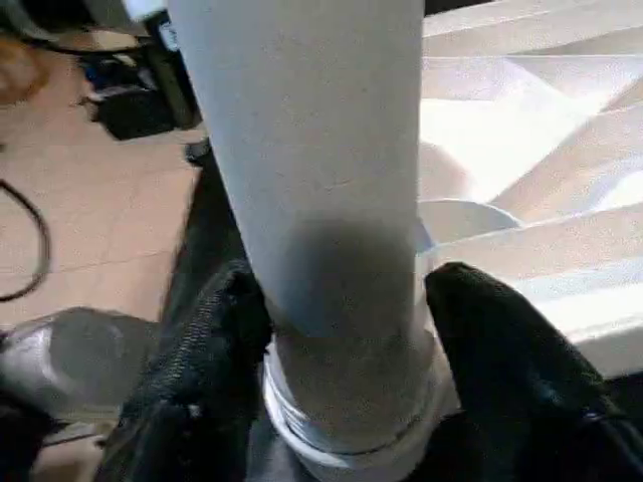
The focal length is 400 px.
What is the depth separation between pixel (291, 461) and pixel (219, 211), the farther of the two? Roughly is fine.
134 millimetres
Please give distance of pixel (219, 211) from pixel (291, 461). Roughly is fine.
183 millimetres
